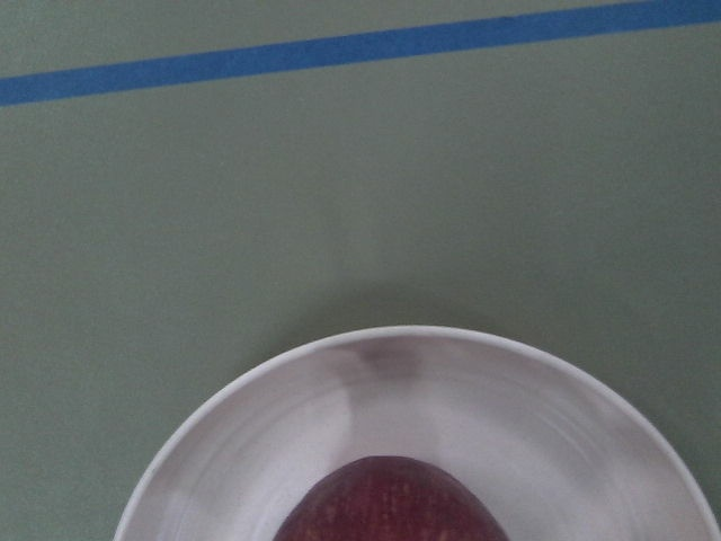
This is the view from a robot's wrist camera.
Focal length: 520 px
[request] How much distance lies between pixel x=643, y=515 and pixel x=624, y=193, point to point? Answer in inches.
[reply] About 4.1 in.
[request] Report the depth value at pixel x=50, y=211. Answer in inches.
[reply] About 7.2 in.
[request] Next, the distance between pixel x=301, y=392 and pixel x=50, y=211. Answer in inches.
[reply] About 4.3 in.
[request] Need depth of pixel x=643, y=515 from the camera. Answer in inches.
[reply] About 6.5 in.
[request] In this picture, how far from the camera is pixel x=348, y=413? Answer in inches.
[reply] About 6.9 in.
